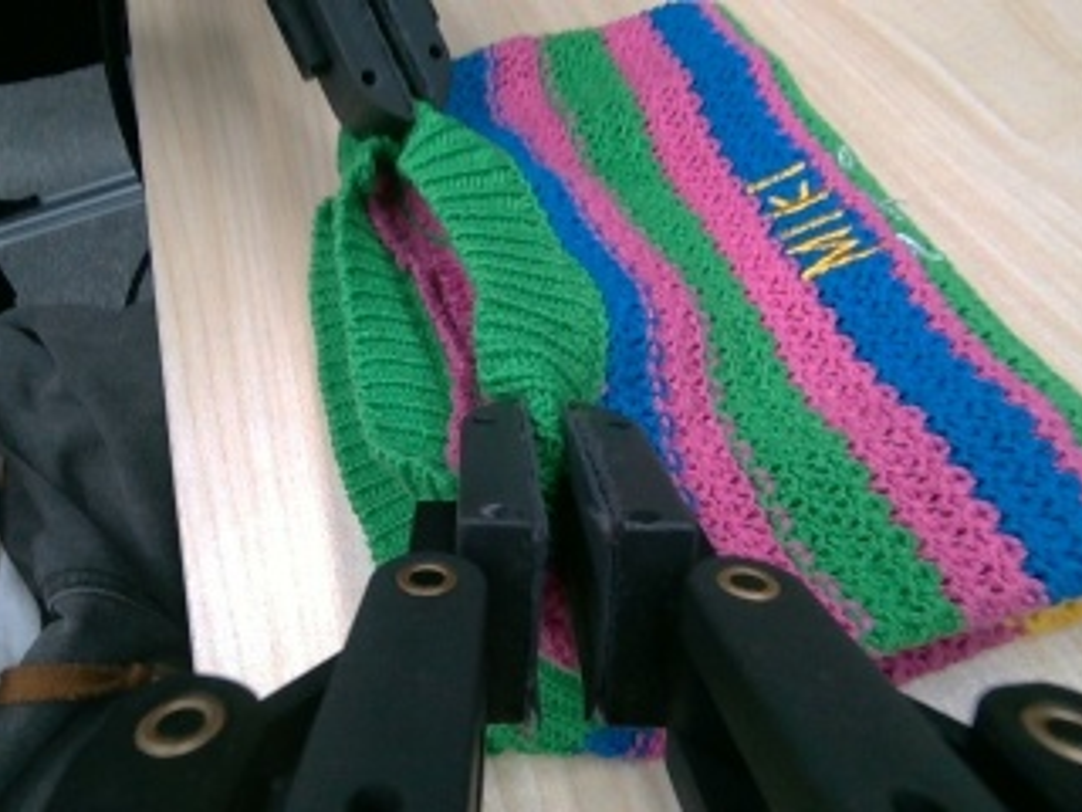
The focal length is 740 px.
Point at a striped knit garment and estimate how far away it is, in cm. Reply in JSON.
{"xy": [620, 241], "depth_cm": 15.2}
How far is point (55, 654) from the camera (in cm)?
24.8
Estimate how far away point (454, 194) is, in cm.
12.7
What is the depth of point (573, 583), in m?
0.087
